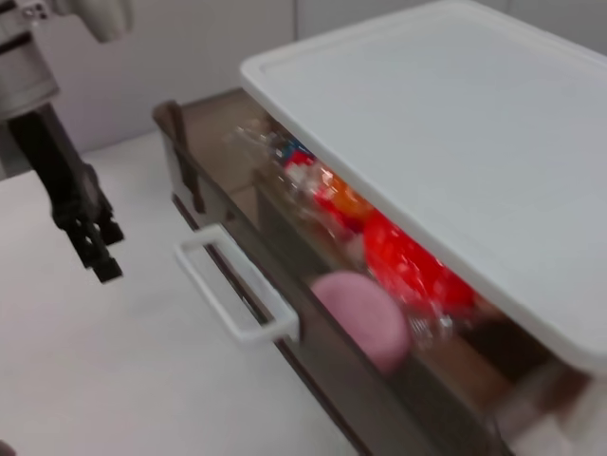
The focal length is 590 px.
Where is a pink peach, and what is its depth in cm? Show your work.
Position in the image: (365, 319)
Opposite edges: (333, 272), (405, 357)
Span in the image = √((405 - 333)² + (357 - 272)²) = 111 px
Actual span ≈ 6.6 cm
Distance = focal length · actual span / span in the image = 590 · 6.6 / 111 = 35.1 cm
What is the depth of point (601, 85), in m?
0.42
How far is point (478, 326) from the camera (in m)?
0.35
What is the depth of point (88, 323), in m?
0.64
